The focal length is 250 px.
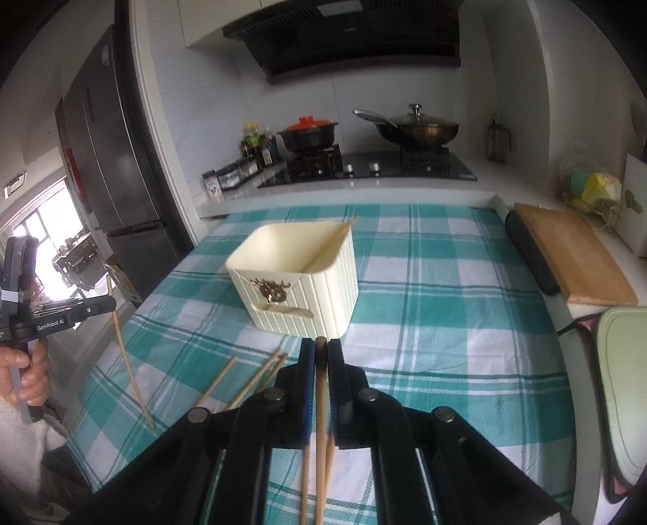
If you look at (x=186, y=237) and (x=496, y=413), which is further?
(x=186, y=237)

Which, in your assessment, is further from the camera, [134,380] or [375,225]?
[375,225]

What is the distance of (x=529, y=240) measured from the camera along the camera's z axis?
1.148 feet

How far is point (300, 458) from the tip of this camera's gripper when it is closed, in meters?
0.195

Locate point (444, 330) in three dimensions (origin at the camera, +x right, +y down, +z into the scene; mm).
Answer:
(182, 75, 324)

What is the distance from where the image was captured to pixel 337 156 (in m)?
0.957

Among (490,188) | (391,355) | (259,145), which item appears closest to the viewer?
(391,355)

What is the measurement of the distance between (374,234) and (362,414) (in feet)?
1.709

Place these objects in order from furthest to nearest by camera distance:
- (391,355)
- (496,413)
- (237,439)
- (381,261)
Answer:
(381,261) > (391,355) > (496,413) > (237,439)

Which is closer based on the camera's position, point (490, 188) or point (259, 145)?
point (490, 188)

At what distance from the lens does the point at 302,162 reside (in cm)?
91.1

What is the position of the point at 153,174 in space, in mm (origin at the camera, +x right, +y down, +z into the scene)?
(-648, -411, 746)

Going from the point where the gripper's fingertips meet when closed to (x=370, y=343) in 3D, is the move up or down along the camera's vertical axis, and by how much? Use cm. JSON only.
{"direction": "down", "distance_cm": 5.4}

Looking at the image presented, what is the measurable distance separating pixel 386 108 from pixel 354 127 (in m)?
0.186

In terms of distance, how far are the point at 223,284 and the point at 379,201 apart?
1.537 ft

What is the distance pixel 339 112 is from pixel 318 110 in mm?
103

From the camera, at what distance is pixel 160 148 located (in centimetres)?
66.3

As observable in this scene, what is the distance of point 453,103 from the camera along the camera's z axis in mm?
797

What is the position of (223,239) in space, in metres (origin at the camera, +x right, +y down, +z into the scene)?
(-0.289, -0.122, 0.708)

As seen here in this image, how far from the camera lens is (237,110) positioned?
3.319ft

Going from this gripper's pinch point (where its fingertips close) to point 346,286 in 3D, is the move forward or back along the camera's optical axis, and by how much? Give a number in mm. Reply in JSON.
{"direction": "forward", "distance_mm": 213}

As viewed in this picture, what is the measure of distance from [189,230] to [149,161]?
33.7 cm

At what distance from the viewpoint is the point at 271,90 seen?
995 mm

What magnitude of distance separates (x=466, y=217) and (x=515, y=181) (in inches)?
12.42

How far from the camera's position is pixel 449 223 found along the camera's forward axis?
0.542 meters

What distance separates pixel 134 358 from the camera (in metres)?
0.385

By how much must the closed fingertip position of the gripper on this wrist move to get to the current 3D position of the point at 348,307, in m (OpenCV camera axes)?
(0.042, 0.005, 0.232)
